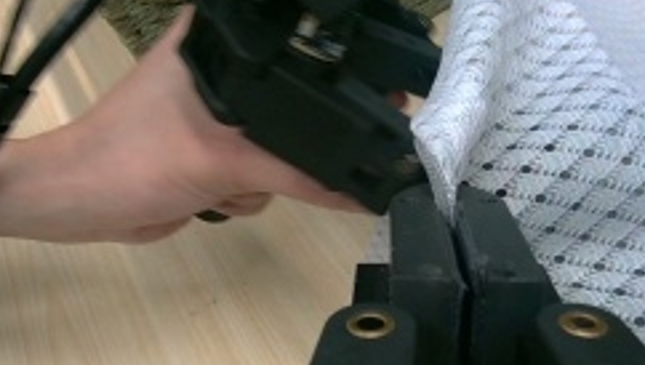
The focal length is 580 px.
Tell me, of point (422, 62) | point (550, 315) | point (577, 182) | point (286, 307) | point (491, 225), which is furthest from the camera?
point (286, 307)

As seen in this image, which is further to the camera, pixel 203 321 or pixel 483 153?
pixel 203 321

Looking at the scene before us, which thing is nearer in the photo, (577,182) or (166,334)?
(577,182)

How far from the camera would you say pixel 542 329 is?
0.07m

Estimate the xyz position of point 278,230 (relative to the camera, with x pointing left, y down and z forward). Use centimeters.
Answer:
(2.1, 2.4, 29.4)

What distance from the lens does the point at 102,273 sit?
1.002 ft

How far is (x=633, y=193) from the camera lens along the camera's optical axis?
15.4 centimetres

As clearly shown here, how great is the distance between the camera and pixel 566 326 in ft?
0.23

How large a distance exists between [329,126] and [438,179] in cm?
6.0

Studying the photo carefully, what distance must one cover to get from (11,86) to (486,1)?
5.96 inches

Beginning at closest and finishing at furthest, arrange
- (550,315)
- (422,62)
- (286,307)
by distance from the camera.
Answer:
(550,315), (422,62), (286,307)

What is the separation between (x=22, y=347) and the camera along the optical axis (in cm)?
29.1

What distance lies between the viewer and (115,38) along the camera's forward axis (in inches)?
16.74

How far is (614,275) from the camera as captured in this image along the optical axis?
15.2 cm

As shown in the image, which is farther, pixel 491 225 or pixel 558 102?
pixel 558 102

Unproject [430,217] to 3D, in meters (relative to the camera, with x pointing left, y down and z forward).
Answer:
(-0.019, 0.006, 0.097)

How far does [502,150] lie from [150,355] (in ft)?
0.63

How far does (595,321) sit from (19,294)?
1.009ft

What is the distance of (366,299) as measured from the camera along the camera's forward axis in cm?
8.8

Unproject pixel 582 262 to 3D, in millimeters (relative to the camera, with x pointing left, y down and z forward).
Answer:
(-72, 22, 153)

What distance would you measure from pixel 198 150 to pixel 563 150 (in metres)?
0.11

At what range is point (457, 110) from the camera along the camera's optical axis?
12.3 cm

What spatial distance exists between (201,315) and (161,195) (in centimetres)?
9.2
